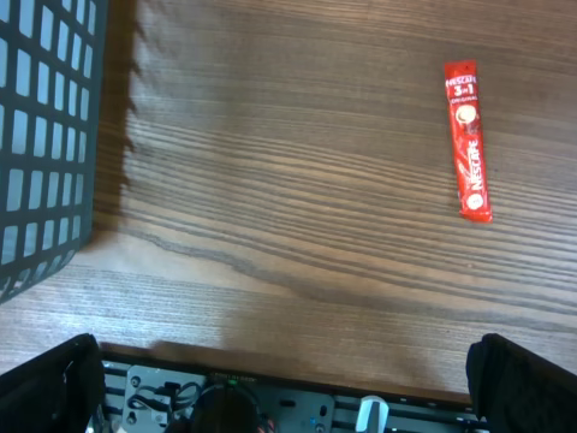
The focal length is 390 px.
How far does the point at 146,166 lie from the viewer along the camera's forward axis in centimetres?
38.4

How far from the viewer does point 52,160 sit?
0.289 m

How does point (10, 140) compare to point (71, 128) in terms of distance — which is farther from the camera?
point (71, 128)

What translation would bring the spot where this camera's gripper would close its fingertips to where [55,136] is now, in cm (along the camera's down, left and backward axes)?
(-9.3, 17.3, -19.4)

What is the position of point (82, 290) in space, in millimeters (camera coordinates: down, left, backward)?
(74, 208, -393)

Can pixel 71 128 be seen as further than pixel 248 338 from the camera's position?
No

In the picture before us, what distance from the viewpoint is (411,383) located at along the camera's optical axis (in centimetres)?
39.0

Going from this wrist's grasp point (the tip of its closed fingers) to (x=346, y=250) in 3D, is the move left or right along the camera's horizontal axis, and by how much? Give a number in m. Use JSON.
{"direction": "right", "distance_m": 0.057}

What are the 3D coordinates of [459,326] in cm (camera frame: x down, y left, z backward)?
(11.0, -17.1, -38.6)

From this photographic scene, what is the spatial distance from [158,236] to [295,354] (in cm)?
18.0

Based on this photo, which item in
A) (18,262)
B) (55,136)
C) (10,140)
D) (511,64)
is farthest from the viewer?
(511,64)

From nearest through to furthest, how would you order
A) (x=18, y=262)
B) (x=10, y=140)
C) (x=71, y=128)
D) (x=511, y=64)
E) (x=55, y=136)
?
1. (x=10, y=140)
2. (x=18, y=262)
3. (x=55, y=136)
4. (x=71, y=128)
5. (x=511, y=64)

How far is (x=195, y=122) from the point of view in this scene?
0.380 m

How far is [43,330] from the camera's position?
39.6 cm

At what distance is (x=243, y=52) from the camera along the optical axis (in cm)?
37.6

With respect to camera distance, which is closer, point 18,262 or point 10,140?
point 10,140

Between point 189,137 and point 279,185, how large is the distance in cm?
10.0

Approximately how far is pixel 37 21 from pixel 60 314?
0.904 ft

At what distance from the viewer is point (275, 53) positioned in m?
0.375

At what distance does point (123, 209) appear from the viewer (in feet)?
1.269

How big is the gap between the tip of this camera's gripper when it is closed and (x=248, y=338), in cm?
31.2

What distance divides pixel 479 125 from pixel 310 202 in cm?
17.3

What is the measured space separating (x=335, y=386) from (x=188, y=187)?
248mm

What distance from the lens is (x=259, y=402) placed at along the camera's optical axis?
35.4 cm

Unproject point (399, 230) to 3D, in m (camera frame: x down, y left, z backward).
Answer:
(0.014, -0.109, -0.382)

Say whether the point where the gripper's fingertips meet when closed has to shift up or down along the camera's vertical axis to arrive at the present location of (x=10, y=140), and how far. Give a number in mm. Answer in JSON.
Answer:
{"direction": "up", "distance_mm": 80}

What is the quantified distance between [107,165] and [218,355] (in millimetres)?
219
